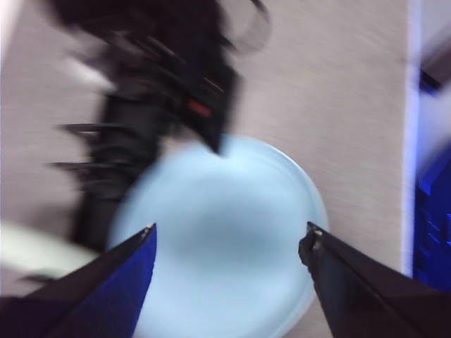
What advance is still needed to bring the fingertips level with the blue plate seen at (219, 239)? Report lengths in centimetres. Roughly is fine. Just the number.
17
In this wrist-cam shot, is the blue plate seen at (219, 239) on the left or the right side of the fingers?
left
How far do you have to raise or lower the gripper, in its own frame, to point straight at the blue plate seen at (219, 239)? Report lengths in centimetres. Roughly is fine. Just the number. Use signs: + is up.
-11
